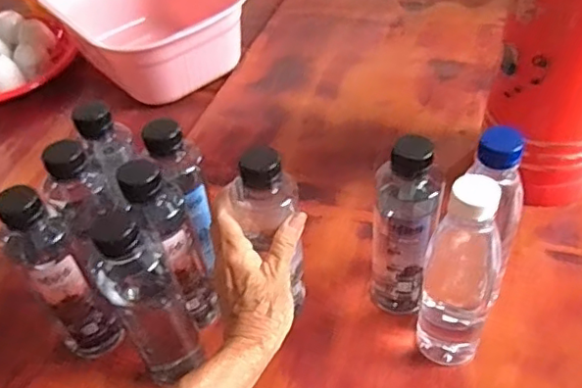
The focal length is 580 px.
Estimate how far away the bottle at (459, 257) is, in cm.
45.4
